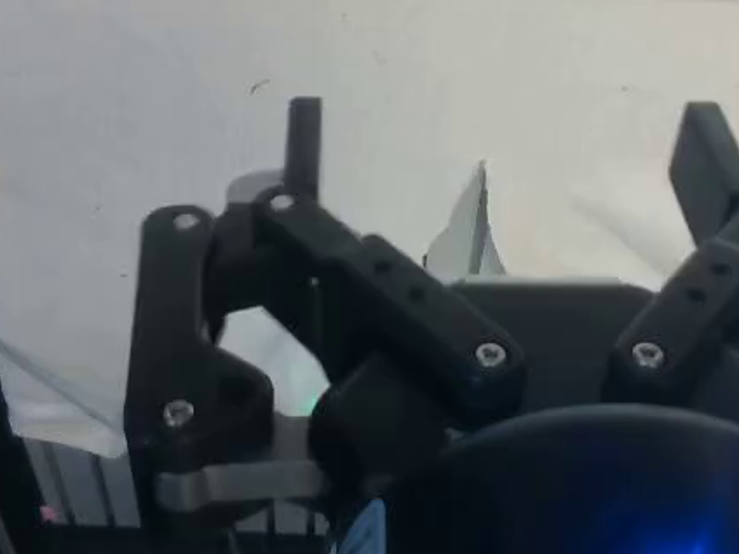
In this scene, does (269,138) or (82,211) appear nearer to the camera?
(269,138)

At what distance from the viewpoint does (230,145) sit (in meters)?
0.70

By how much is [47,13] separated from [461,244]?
31.6 centimetres

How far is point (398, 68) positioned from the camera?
642mm

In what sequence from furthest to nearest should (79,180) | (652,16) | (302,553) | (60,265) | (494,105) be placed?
(302,553)
(60,265)
(79,180)
(494,105)
(652,16)

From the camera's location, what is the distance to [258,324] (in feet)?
2.73

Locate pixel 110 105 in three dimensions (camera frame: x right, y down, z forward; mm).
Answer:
(-164, -109, 673)

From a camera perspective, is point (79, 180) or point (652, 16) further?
point (79, 180)

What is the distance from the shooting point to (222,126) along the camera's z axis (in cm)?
68.3

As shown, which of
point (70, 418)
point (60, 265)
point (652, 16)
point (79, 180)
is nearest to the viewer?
point (652, 16)

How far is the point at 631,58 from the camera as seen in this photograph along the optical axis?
62.8 cm

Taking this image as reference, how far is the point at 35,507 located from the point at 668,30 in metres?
0.78

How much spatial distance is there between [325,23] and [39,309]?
357 millimetres

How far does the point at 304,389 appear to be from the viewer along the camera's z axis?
847 millimetres

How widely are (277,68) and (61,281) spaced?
270 millimetres

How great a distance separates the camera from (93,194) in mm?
734

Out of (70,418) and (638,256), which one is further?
(70,418)

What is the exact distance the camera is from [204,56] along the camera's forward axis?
0.64 meters

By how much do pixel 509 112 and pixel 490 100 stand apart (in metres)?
0.02

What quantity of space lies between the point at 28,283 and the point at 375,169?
11.44 inches

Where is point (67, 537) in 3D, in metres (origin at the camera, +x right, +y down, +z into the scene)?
(-0.305, 0.263, 1.079)

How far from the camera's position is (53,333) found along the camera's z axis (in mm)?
851

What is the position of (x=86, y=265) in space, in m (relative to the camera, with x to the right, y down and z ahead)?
(-0.210, -0.008, 0.790)
